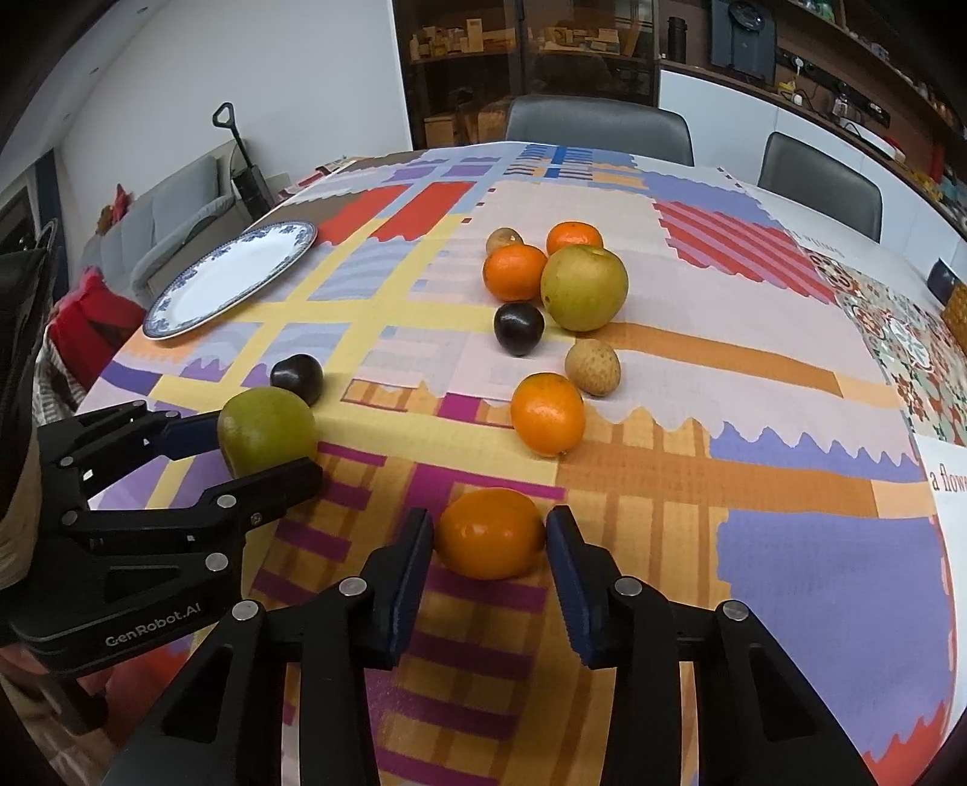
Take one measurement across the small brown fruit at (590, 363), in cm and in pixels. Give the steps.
Physical size ≈ 2.7 cm
Opposite edges: (573, 346), (615, 388)
Apparent size = √((615 − 573)² + (388 − 346)²) = 59 px
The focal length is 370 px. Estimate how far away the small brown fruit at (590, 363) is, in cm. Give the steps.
Distance = focal length × physical size / apparent size = 370 × 2.7 / 59 = 16.9 cm
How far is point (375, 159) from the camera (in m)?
0.583
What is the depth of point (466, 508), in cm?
11.7
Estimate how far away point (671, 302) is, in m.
0.220
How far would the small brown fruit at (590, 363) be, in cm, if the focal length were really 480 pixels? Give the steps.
Distance = focal length × physical size / apparent size = 480 × 2.7 / 59 = 22.0 cm
